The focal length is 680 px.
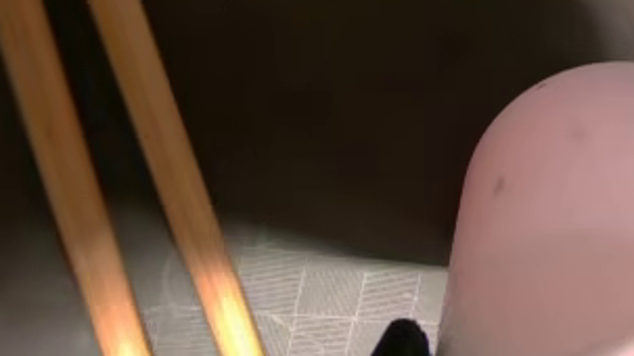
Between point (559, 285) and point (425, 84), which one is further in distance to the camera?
point (425, 84)

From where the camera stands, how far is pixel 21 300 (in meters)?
0.13

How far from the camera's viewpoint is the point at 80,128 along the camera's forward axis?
117 mm

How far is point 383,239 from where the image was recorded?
0.14 m

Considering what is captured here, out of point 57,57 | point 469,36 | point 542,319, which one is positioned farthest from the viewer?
point 469,36

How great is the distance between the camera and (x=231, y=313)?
0.13 m

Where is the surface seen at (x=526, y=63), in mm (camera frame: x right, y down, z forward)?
(44, -24, 137)

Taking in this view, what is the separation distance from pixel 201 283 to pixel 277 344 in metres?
0.02

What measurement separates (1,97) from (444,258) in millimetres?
87

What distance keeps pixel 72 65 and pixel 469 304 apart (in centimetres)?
7.8

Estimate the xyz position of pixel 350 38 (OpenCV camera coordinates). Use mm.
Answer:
(7, -26, 128)

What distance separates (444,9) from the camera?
130 millimetres

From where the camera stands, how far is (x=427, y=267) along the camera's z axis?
0.14 meters

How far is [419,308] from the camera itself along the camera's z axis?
14.6 centimetres

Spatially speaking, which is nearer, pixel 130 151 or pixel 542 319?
pixel 542 319

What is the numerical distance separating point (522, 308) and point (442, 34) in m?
0.08

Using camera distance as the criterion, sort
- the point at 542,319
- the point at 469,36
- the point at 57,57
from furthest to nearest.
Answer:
the point at 469,36 → the point at 57,57 → the point at 542,319

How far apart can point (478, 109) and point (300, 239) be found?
44 millimetres

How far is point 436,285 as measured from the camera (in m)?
0.15

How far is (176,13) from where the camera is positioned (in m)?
0.12

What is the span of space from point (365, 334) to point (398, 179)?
0.109 ft

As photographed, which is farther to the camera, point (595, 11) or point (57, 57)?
point (595, 11)

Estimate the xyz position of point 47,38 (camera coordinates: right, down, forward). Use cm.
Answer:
(-4.1, -2.2, 11.1)
